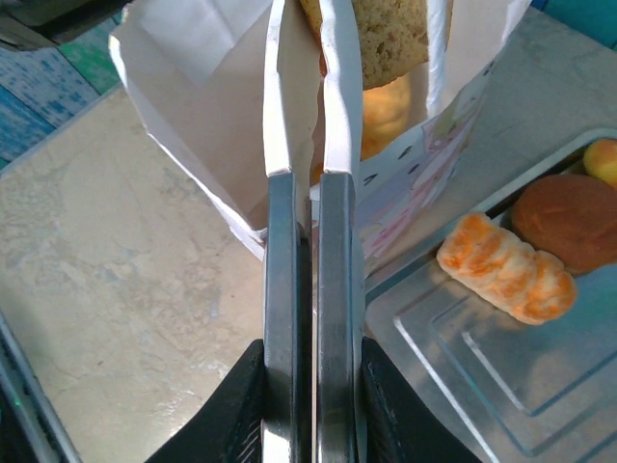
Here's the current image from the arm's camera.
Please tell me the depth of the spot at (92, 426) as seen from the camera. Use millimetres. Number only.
358
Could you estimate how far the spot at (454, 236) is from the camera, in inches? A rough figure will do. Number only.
13
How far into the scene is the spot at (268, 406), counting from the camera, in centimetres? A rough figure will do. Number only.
8
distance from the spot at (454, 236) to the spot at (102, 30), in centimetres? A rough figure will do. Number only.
52
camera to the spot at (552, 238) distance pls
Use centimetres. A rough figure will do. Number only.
33
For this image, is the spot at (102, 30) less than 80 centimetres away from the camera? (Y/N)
Y.
